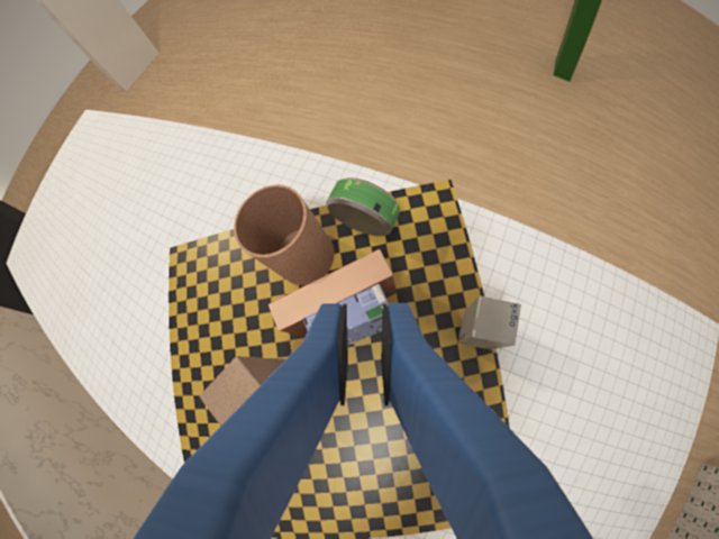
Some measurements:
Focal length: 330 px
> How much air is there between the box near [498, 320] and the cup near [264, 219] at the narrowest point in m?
0.174
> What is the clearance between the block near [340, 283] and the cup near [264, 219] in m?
0.029
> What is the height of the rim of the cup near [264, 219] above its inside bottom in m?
0.114
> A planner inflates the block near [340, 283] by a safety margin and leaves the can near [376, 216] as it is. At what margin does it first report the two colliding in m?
0.038
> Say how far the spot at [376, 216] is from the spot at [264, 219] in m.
0.132
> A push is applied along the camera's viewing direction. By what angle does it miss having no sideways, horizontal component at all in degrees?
18
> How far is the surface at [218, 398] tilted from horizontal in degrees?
0
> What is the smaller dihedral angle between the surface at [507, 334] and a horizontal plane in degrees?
0
